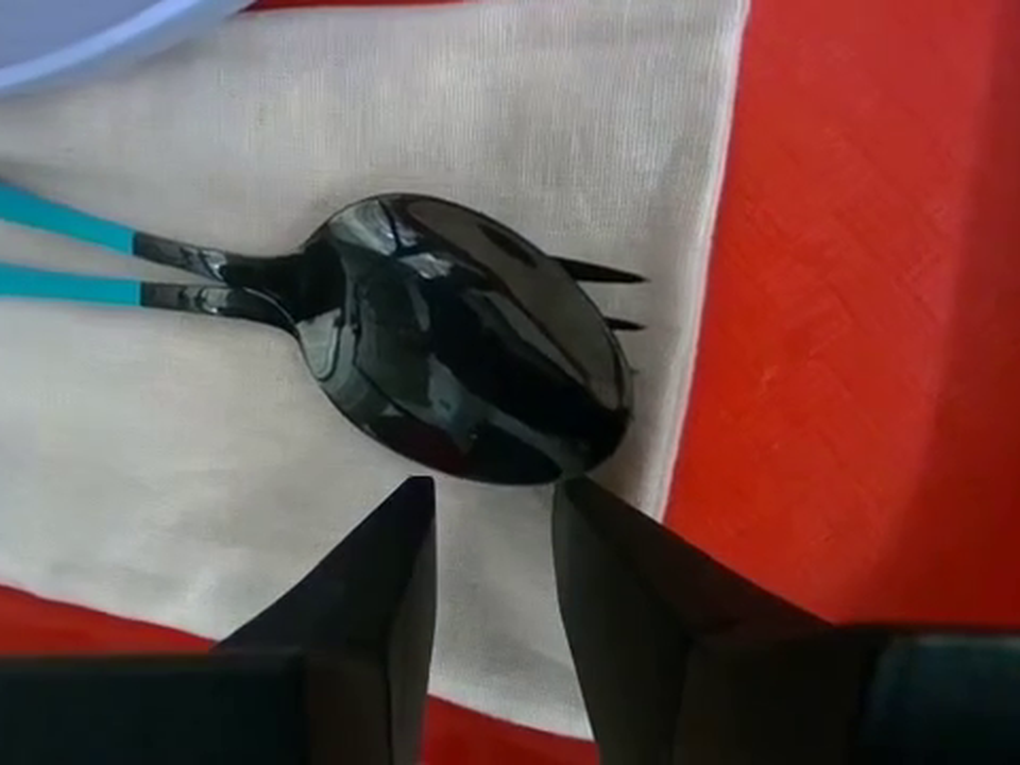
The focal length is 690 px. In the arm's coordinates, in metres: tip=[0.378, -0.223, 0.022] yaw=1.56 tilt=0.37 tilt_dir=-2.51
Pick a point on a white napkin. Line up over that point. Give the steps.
White napkin: at (54, 436)
Where the gripper would land: (495, 492)
Gap right in the picture ≈ -0.093 m
Gap up in the picture ≈ 0.005 m
Picture right, in the arm's axes = (cos(yaw), sin(yaw)) = (cos(1.56), sin(1.56)) = (0.011, 1.000)
Picture up, in the arm's axes = (-sin(yaw), cos(yaw)) = (-1.000, 0.011)
Move = gap right × picture right + gap up × picture up = -0.093 × (0.011, 1.000) + 0.005 × (-1.000, 0.011) = (-0.006, -0.093) m
Goal = tip + move = (0.378, -0.223) + (-0.006, -0.093) = (0.372, -0.316) m
Distance to move = √((-0.006)² + (-0.093)²) = 0.093 m
Already lined up (within 0.02 m)? 0.093 ≥ 0.02, so no
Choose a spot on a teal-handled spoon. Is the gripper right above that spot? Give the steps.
Teal-handled spoon: at (466, 364)
Where the gripper would land: (495, 492)
Gap right in the picture ≈ -0.004 m
Gap up in the picture ≈ 0.021 m
Picture right, in the arm's axes = (cos(yaw), sin(yaw)) = (cos(1.56), sin(1.56)) = (0.011, 1.000)
Picture up, in the arm's axes = (-sin(yaw), cos(yaw)) = (-1.000, 0.011)
Move = gap right × picture right + gap up × picture up = -0.004 × (0.011, 1.000) + 0.021 × (-1.000, 0.011) = (-0.021, -0.004) m
Goal = tip + move = (0.378, -0.223) + (-0.021, -0.004) = (0.357, -0.227) m
Distance to move = √((-0.021)² + (-0.004)²) = 0.021 m
Lined up (within 0.02 m)? 0.021 ≥ 0.02, so no
